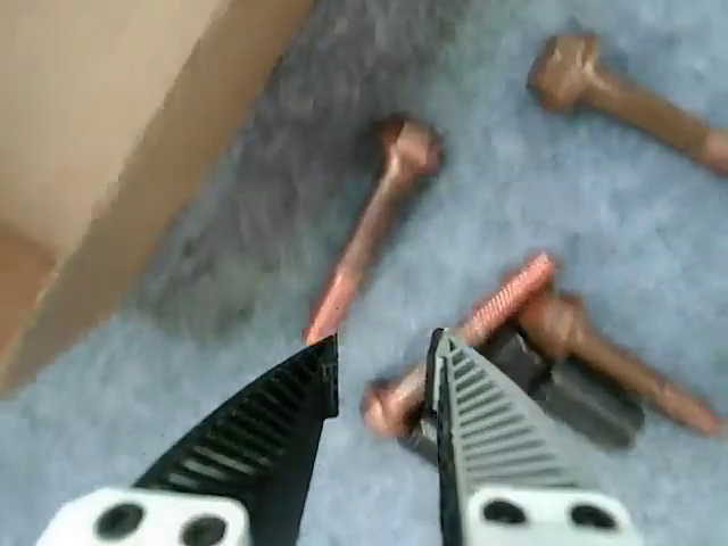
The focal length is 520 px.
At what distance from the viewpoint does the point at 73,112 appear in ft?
0.441

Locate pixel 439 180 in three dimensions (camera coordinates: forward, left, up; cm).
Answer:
(13.5, -2.2, 2.3)

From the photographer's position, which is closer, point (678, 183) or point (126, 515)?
point (126, 515)

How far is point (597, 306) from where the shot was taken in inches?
5.87

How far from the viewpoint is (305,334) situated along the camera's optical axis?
0.153m

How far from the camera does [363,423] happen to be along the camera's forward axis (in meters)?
0.164

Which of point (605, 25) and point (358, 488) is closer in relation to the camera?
point (605, 25)

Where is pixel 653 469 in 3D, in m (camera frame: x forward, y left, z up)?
(0.172, -0.099, -0.067)

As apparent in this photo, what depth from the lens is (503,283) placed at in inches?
5.77

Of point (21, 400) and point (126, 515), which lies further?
point (21, 400)

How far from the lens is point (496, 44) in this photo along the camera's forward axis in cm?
12.2

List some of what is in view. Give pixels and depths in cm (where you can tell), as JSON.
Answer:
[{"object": "black sleeves", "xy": [569, 393], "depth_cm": 15.0}, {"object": "box wall", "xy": [149, 171]}]

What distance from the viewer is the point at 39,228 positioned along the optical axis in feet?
0.483

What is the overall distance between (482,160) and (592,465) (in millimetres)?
110

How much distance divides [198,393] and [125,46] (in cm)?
9.9

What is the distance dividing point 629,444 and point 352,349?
88 mm

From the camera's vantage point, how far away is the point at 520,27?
0.397ft

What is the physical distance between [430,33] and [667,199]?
0.249 ft
